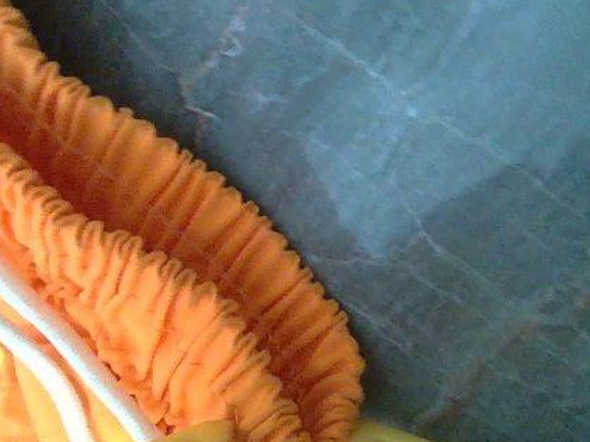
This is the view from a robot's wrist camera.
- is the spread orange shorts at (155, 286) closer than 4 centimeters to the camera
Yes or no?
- no
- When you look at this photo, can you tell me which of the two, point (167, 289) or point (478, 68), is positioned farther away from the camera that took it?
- point (167, 289)
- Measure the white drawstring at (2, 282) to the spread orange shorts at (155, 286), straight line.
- roughly 3.1 centimeters
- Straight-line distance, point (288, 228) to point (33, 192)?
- roughly 4.3 centimeters
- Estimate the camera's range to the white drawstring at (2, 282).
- roughly 9.8 centimeters
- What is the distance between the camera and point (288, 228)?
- roughly 9.5 centimeters
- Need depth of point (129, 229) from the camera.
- roughly 9.9 centimeters
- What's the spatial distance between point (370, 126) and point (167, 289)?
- roughly 4.1 centimeters
